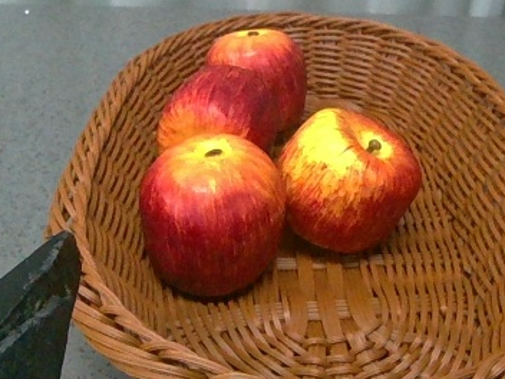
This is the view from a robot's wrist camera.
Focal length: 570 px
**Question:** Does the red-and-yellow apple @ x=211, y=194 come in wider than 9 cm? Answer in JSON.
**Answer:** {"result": false}

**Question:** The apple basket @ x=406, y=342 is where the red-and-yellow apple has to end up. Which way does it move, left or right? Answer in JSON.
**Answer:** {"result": "right"}

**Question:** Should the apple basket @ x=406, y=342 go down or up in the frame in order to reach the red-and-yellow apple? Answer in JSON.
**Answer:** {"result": "up"}

